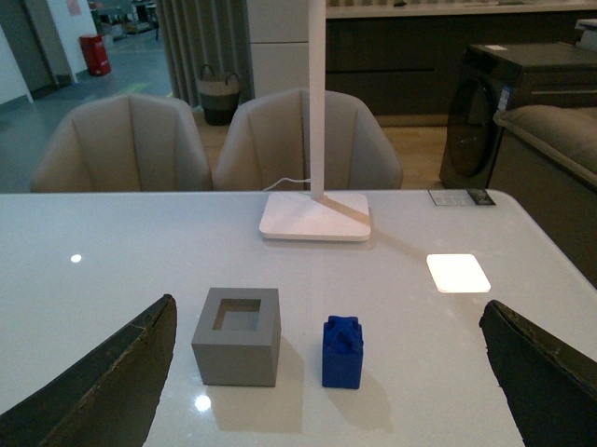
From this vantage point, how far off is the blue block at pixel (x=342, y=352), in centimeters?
41.3
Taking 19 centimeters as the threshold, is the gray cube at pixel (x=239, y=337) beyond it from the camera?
yes
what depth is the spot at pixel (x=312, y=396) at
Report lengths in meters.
0.441
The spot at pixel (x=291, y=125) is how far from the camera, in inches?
39.2
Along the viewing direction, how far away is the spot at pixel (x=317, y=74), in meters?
0.658
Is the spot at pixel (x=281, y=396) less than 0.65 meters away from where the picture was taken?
yes
